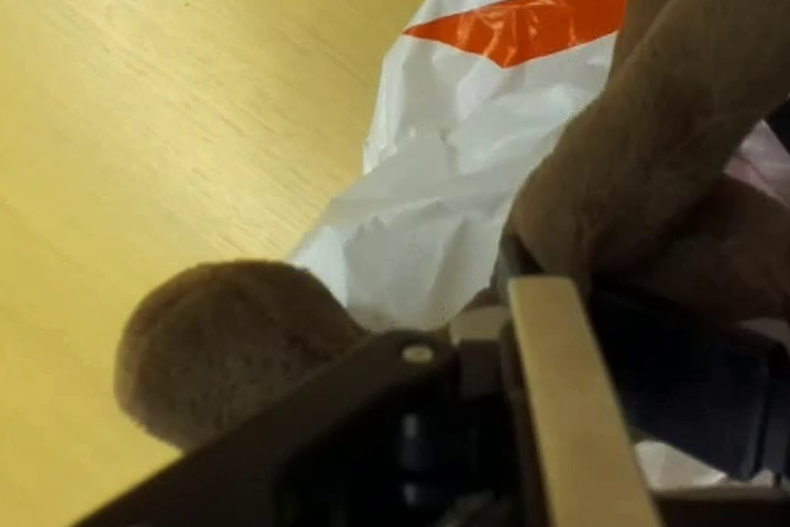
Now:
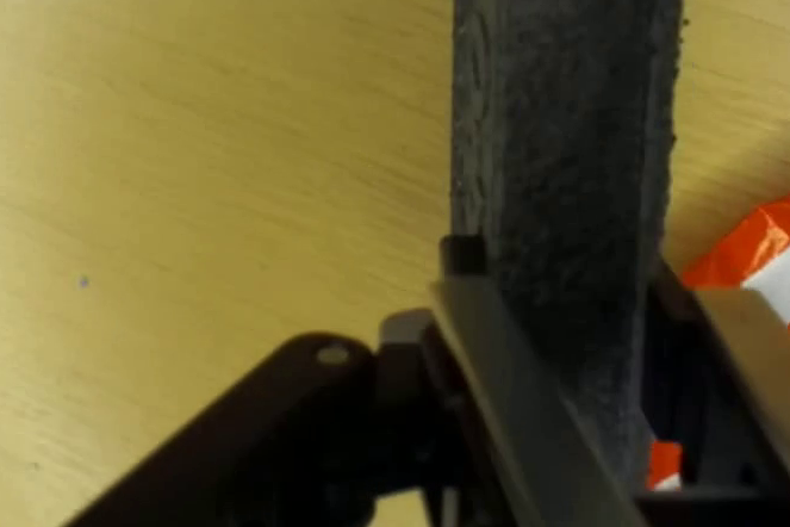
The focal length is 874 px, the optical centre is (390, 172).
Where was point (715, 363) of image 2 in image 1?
on the gripper
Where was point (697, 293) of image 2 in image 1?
on the gripper
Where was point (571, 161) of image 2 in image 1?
moved
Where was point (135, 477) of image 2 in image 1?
on the gripper
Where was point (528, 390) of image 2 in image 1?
on the gripper
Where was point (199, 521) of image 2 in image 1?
on the gripper
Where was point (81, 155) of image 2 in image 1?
out of view
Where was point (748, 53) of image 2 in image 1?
out of view
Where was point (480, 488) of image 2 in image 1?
on the gripper
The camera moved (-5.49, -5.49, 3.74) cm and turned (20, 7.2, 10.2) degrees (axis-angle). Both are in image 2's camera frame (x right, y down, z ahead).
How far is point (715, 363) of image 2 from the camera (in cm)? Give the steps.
In image 1: it moves with the camera, so can't triangulate
Estimated depth ≈ 12.6 cm
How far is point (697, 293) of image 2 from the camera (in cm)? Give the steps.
In image 1: it moves with the camera, so can't triangulate
Estimated depth ≈ 14.4 cm
